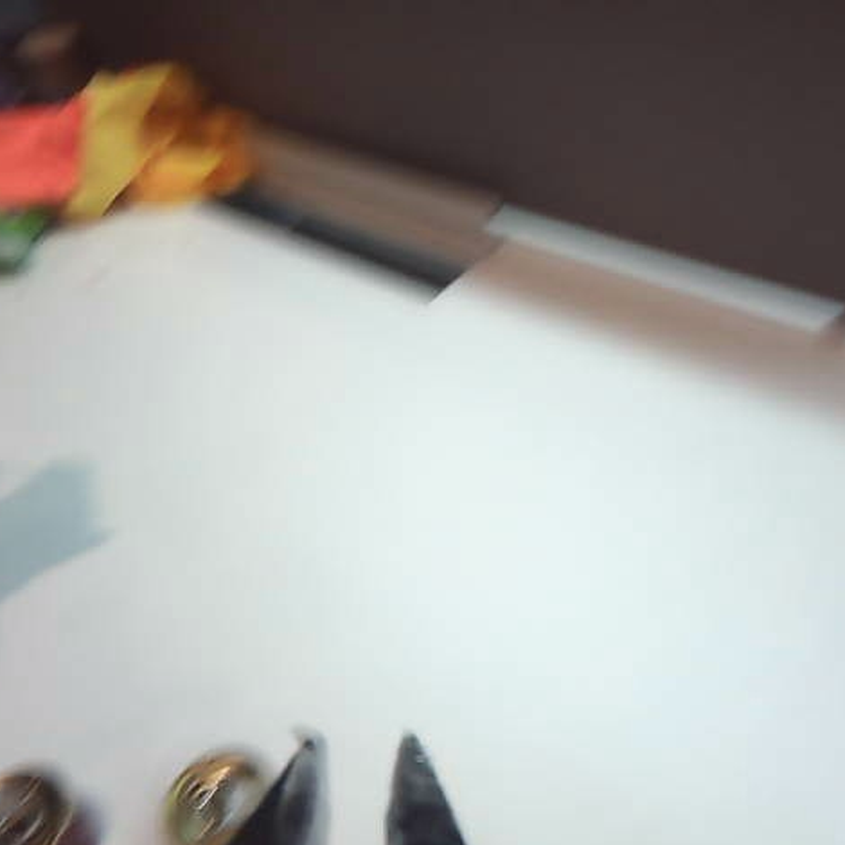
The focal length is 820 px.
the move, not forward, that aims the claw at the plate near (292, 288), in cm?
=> No plate in view
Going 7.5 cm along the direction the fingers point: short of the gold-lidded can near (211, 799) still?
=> Yes
